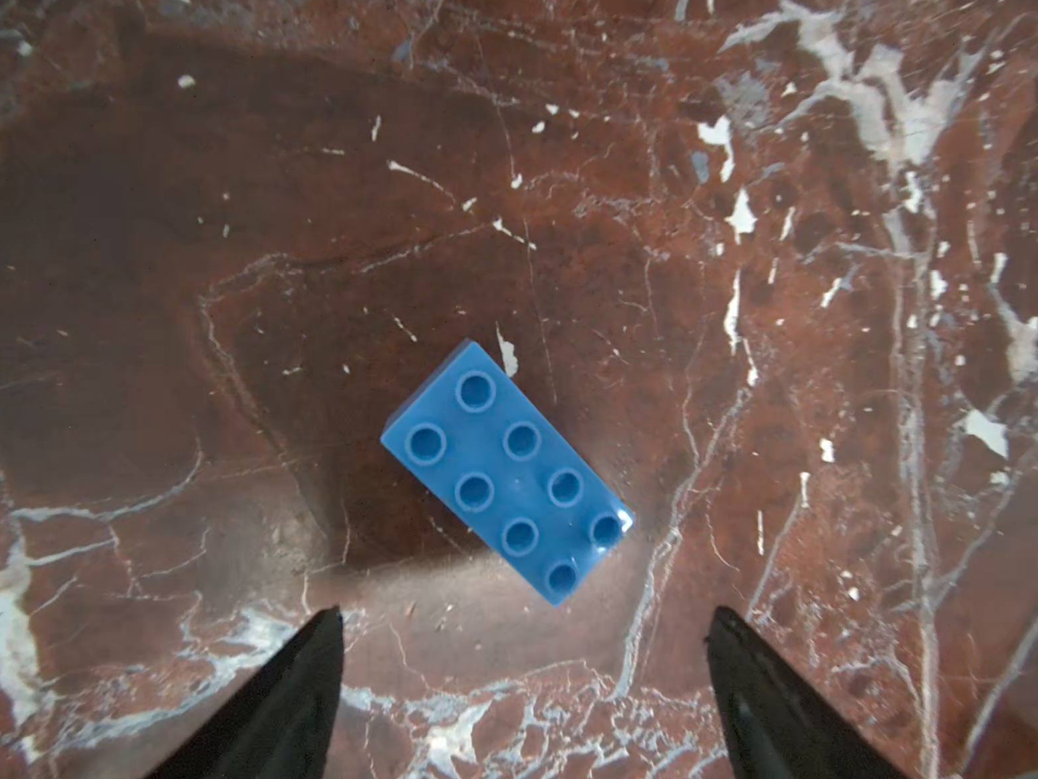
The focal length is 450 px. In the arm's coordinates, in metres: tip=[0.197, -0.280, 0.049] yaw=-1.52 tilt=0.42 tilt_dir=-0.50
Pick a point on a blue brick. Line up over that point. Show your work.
Blue brick: pixel (507, 471)
Where the gripper would land: (487, 546)
Error right in the image ~ 0.001 m
Error up in the image ~ 0.027 m
Image right, in the arm's axes = (cos(yaw), sin(yaw)) = (cos(-1.52), sin(-1.52)) = (0.051, -0.999)
Image up, in the arm's axes = (-sin(yaw), cos(yaw)) = (0.999, 0.051)
Move = error right * image right + error up * image up = 0.001 * (0.051, -0.999) + 0.027 * (0.999, 0.051) = (0.027, 0.000) m
Goal = tip + move = (0.197, -0.280) + (0.027, 0.000) = (0.224, -0.280) m
Length of the move = sqrt(0.027**2 + 0.000**2) = 0.027 m
Already lined up (within 0.02 m)? 0.027 >= 0.02, so no
